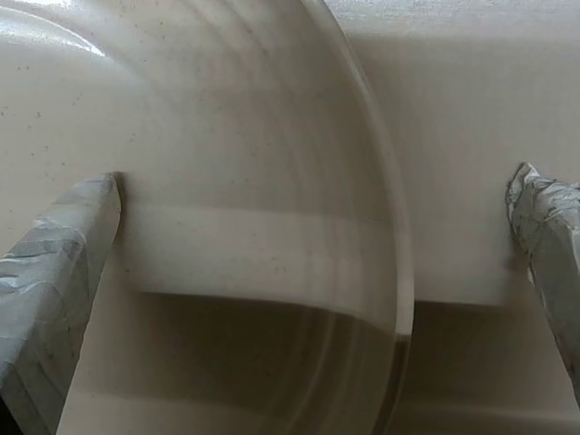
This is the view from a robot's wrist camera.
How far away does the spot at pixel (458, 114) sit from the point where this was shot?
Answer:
0.122m
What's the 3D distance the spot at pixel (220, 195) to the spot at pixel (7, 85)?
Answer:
0.059m
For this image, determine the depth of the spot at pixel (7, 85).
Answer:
0.130m
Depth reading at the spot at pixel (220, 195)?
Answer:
0.132m
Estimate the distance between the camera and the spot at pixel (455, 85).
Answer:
0.121m
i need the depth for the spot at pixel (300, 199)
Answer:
0.132m
